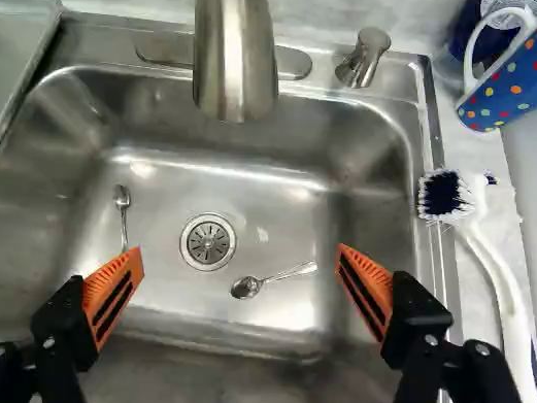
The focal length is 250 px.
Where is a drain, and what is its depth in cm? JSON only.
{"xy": [207, 243], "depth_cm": 50.9}
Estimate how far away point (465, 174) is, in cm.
26.6
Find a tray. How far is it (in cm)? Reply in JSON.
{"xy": [6, 53], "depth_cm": 36.5}
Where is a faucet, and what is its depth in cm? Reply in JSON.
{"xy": [234, 53], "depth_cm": 12.8}
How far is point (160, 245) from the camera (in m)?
0.502
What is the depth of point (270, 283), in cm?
48.1
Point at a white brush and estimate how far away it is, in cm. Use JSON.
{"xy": [503, 278], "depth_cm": 25.6}
